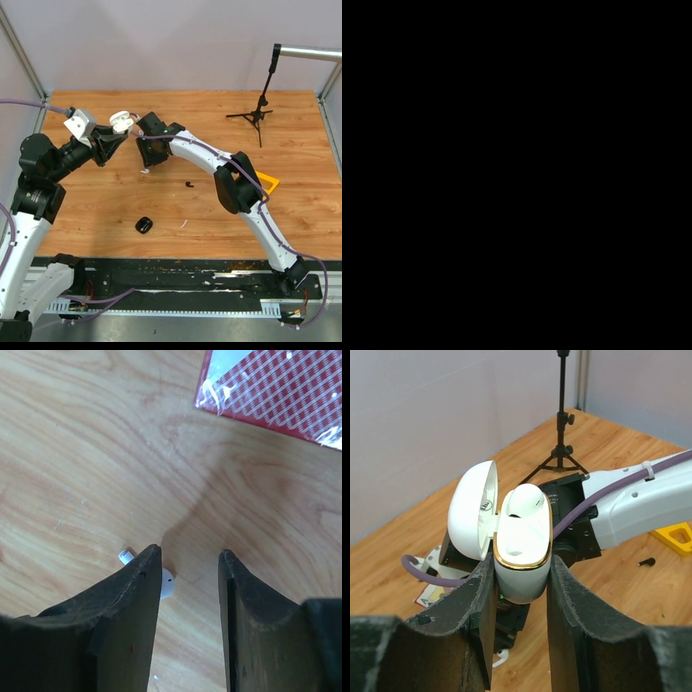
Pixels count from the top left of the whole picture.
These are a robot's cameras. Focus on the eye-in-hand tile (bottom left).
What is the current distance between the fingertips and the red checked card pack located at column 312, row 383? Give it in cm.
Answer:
I estimate 8.8 cm.
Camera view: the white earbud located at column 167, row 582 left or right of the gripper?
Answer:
Pretty sure it's left.
